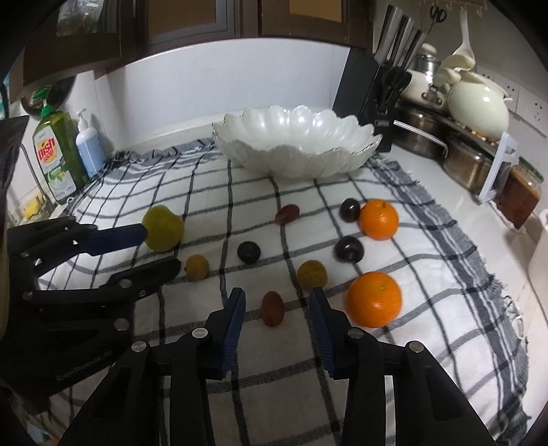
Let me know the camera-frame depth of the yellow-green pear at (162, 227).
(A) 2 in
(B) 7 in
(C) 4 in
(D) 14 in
(B) 7 in
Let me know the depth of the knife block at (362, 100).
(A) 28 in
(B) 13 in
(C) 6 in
(B) 13 in
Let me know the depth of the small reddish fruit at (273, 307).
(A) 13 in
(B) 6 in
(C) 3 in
(B) 6 in
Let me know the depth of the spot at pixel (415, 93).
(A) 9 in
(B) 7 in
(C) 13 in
(C) 13 in
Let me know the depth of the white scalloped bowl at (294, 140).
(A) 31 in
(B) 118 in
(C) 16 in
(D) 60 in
(C) 16 in
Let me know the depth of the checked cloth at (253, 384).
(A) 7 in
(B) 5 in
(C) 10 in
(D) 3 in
(B) 5 in
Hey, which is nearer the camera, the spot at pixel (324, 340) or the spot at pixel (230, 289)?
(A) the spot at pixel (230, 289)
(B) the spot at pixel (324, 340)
(B) the spot at pixel (324, 340)
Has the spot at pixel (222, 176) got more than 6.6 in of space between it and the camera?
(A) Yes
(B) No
(A) Yes
